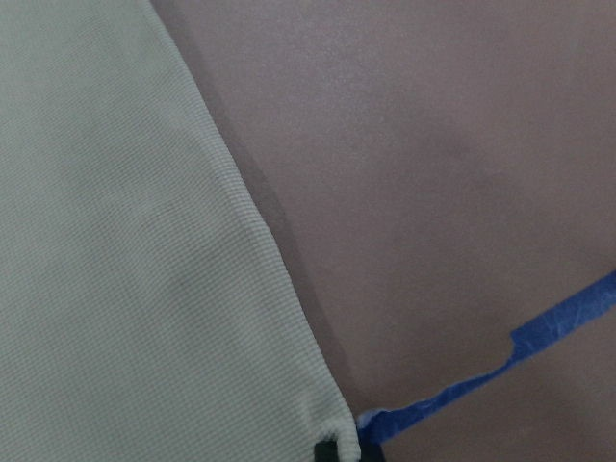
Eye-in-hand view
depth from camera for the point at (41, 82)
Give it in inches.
Around 8.8 inches.
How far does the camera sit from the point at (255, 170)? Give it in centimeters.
Around 18.9 centimeters.
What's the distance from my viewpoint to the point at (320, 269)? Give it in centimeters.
Around 17.3 centimeters.
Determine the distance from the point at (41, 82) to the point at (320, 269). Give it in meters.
Around 0.174 meters.
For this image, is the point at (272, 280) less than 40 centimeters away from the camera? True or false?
True.
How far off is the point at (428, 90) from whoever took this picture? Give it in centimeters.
Around 18.3 centimeters.
